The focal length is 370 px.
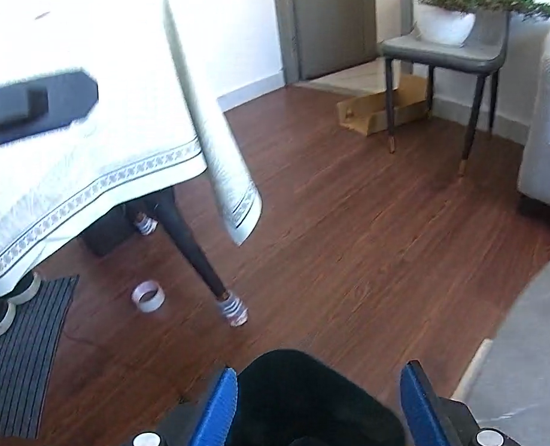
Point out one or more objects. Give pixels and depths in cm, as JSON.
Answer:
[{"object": "black trash bin", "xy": [318, 408], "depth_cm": 50.4}]

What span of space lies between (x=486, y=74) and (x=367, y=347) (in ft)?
2.994

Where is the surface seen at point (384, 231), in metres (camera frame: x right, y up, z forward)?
(0.310, -0.021, 1.012)

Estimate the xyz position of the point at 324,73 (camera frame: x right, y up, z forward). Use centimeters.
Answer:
(31.3, 103.7, 236.3)

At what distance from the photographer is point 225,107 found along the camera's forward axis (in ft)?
6.705

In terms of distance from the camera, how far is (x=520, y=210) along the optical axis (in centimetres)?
99.8

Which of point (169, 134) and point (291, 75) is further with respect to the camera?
point (291, 75)

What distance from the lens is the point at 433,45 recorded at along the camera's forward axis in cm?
110.1

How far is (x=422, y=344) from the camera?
707mm

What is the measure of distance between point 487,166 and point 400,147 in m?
0.355

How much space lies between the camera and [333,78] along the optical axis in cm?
227.2

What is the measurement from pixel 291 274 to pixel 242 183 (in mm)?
436

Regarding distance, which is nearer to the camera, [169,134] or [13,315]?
[169,134]

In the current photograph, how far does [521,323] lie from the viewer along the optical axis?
15.6 cm

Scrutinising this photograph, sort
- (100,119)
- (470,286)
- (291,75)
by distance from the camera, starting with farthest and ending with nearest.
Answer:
(291,75), (470,286), (100,119)

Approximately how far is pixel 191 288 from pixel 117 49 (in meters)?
0.691

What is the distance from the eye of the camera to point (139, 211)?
114.2 centimetres

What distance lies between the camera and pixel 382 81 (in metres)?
2.113
